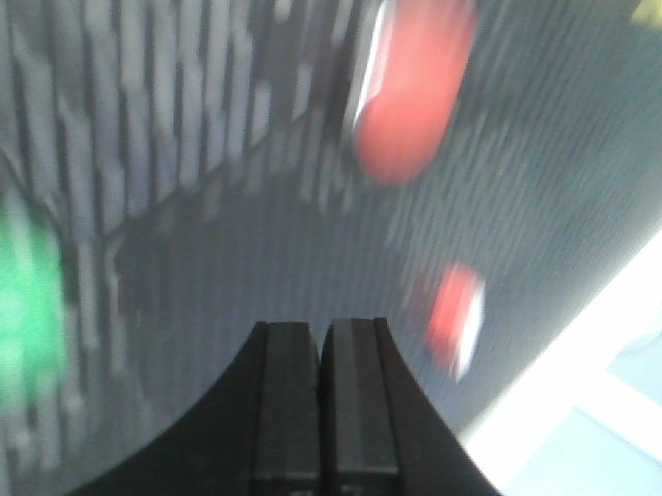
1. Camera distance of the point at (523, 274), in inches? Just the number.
13.7
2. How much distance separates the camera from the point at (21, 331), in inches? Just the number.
6.2
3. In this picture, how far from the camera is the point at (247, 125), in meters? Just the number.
0.173
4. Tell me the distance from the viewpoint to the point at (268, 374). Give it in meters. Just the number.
0.090
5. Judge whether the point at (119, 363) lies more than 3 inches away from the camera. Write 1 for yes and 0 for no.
1
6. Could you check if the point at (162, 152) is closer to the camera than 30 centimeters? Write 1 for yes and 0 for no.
1
